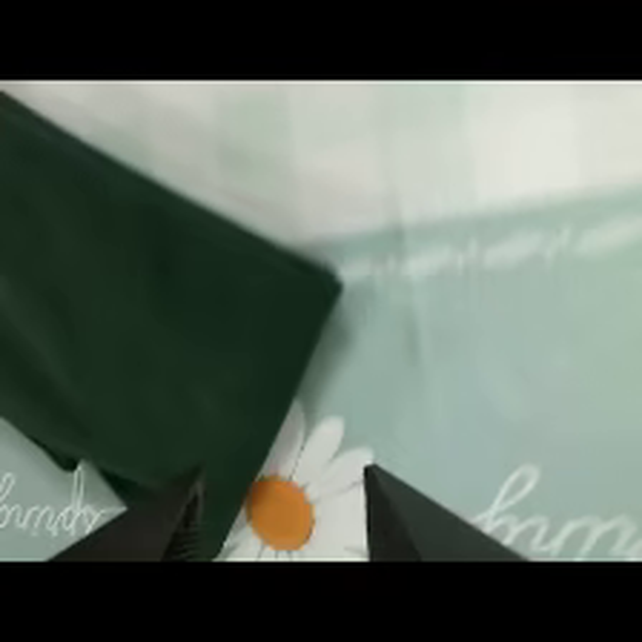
Depth estimate for pixel (411, 124), please. Measure in inches. Round it. Write numbers in words. -> Eleven inches.
How far from the camera would you say pixel (574, 179) is (inches)? Round it. Write numbers in words. -> Ten inches.
Estimate, in the real 3D scene, the distance from pixel (574, 179) to pixel (411, 124). Measure in inches. Round it. Write numbers in words. -> Three inches.
Pixel (577, 316) vs pixel (27, 265), which is nearer the lens? -> Pixel (577, 316).
Please tell me the depth of pixel (554, 153) as seen from the camera. Measure in inches. Round it. Write numbers in words. -> Ten inches.
